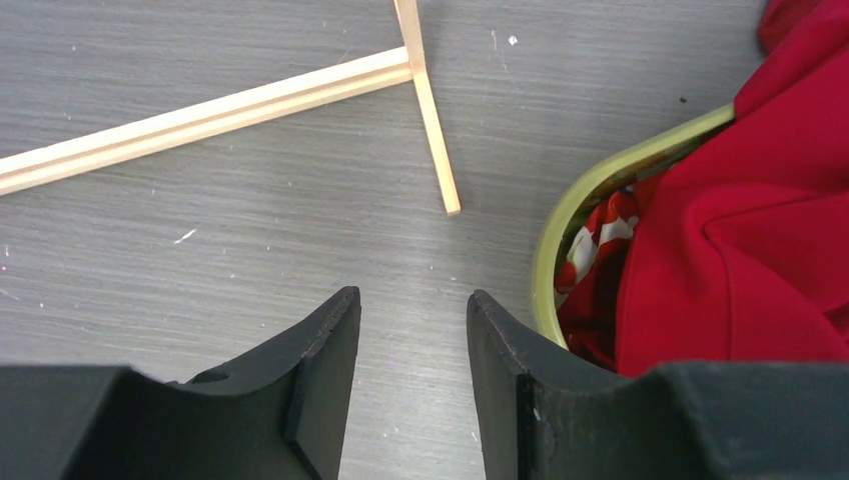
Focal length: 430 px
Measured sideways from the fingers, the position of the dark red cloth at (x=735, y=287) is 13.5 cm to the right.
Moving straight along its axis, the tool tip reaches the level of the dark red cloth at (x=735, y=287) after 1.9 cm.
